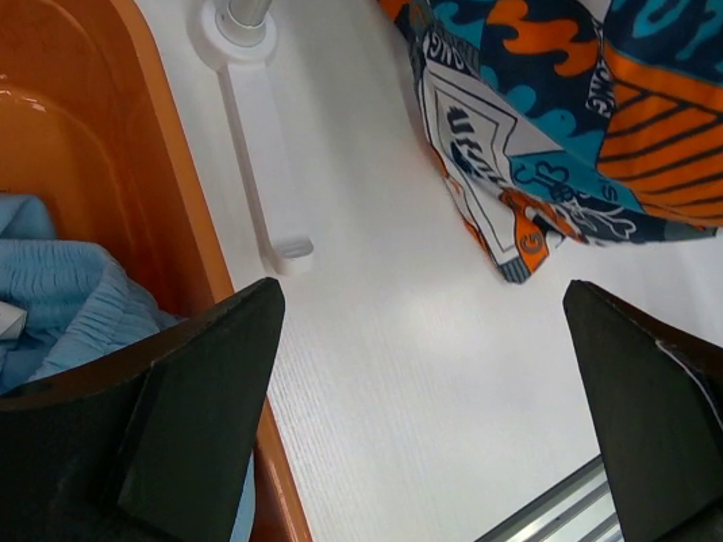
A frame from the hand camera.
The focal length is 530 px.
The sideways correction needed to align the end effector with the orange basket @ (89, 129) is 21.1cm to the left.
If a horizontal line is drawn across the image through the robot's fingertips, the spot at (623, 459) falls below it.
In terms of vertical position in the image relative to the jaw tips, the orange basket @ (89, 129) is further up.
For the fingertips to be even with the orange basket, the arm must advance 17.0cm.
